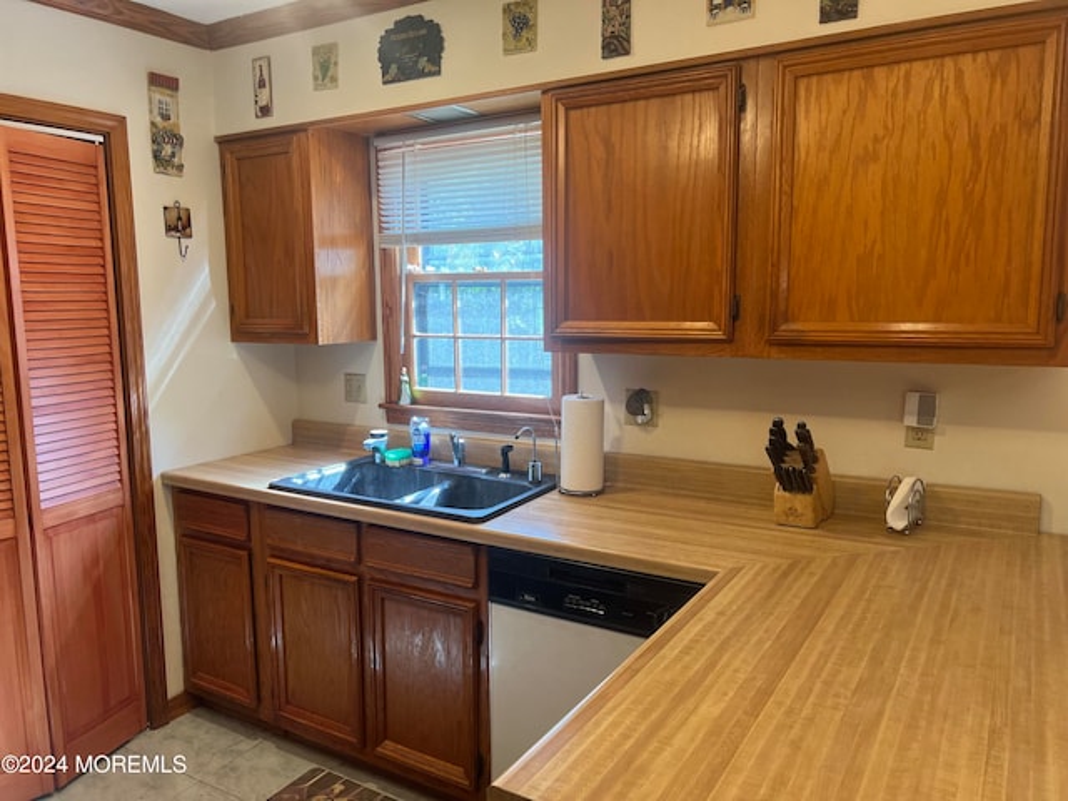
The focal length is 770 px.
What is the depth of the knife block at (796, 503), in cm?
199.2
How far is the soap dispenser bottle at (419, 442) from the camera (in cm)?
280.5
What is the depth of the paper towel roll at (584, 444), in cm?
230.7
